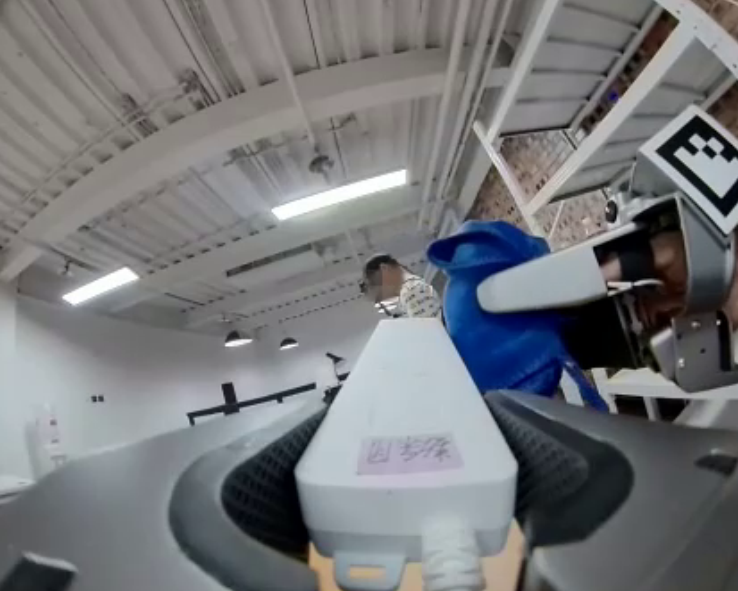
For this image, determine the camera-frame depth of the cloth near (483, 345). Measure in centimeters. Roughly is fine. approximately 15 centimeters
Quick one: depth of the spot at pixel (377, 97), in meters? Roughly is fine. approximately 1.47 meters
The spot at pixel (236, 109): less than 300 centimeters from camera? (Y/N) Y
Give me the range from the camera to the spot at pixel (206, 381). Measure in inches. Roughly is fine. approximately 168 inches
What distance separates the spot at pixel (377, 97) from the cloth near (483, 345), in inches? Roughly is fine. approximately 73 inches
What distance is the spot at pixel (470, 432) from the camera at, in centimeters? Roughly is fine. approximately 8 centimeters
